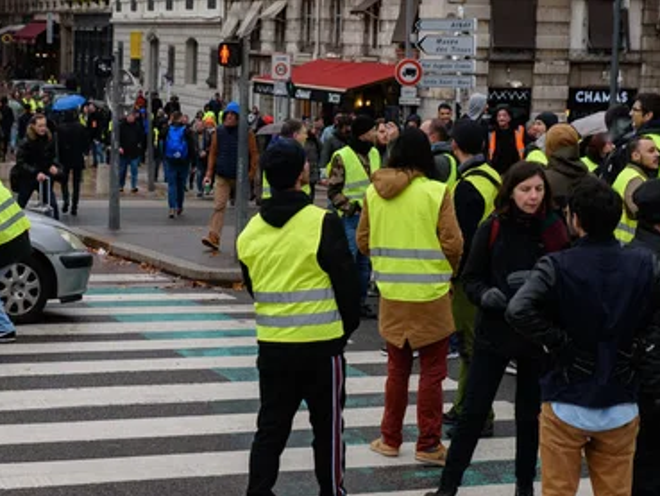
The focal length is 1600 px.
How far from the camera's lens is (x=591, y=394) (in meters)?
6.12

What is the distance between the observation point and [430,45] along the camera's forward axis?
73.1 feet

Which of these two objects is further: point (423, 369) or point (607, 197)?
point (423, 369)

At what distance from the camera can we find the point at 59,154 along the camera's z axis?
24.3m

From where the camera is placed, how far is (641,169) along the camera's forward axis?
10.1 m

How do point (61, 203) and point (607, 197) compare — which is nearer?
point (607, 197)

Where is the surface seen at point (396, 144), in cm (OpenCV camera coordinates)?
(36, -57, 886)

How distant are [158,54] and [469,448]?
55.5 m

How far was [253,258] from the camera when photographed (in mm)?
7398

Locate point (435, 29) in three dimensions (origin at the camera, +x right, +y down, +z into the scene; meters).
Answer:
(1.48, -3.07, 22.66)

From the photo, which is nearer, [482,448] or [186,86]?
[482,448]

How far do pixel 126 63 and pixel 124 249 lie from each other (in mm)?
46921

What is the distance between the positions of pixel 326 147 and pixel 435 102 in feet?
64.2

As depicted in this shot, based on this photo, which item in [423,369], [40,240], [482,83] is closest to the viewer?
[423,369]

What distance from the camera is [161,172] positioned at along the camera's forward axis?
38737 millimetres

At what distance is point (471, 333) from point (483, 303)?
1.77 meters

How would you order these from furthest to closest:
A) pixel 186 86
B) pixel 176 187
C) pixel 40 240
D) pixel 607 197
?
pixel 186 86 > pixel 176 187 > pixel 40 240 > pixel 607 197

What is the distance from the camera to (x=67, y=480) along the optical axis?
27.7 ft

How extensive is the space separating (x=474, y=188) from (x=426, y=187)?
74cm

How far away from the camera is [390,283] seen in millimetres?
8849

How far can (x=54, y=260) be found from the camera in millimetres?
13544

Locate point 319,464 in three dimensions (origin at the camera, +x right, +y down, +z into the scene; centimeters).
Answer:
(-5, 100, 743)

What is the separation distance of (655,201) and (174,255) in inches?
476
